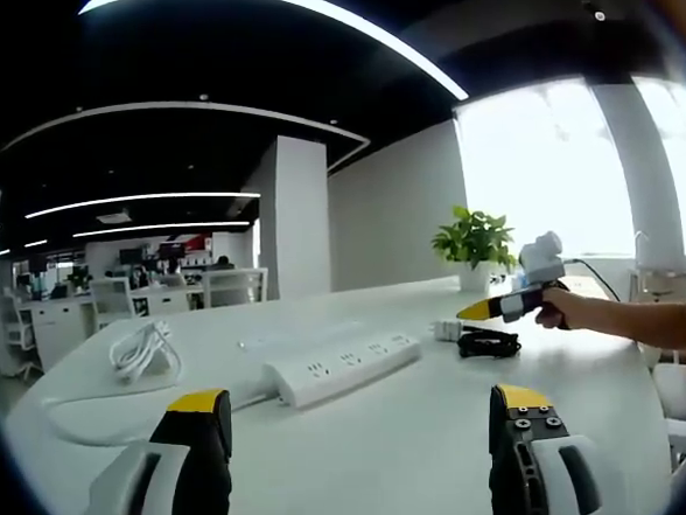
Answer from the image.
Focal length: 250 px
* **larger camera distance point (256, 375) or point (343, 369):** point (256, 375)
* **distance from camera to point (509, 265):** 86 cm
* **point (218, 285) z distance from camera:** 142 cm
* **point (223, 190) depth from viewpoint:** 438 cm
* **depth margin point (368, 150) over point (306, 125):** 60 cm
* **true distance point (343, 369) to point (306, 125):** 306 cm
